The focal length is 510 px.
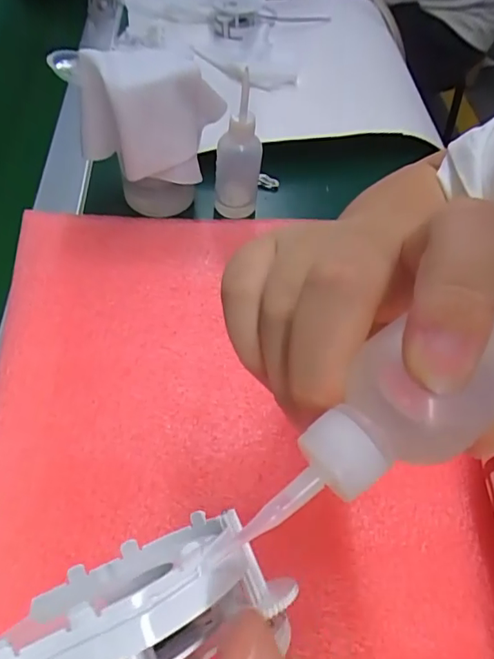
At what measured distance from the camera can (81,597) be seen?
15.6 centimetres

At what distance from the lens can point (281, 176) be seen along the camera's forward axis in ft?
1.502

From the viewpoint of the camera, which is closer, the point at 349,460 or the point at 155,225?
the point at 349,460

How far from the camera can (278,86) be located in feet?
1.696

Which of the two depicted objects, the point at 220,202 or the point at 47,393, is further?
the point at 220,202

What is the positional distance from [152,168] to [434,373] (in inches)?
12.59

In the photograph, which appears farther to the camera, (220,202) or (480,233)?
(220,202)

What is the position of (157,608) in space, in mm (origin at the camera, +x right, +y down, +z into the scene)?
(-19, 60, 108)

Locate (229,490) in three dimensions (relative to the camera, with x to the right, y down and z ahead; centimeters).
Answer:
(-1.0, 9.1, 28.6)

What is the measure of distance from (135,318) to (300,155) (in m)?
0.223

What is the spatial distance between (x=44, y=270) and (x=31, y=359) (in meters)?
0.076

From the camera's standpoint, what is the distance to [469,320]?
0.352 ft

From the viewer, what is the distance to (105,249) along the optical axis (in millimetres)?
380

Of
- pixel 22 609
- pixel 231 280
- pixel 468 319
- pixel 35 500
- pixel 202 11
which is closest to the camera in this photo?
pixel 468 319

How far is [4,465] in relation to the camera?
285 mm

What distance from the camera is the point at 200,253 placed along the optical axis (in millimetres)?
389

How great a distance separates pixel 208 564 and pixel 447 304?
0.079 metres

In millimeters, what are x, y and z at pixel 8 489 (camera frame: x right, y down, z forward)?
(-131, 87, 277)

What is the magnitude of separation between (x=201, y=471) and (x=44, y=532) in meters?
0.088

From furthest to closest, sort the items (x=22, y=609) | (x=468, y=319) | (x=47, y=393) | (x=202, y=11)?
1. (x=202, y=11)
2. (x=47, y=393)
3. (x=22, y=609)
4. (x=468, y=319)

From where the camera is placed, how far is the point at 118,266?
0.376m

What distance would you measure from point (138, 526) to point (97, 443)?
0.180 feet

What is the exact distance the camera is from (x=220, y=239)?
0.397 meters
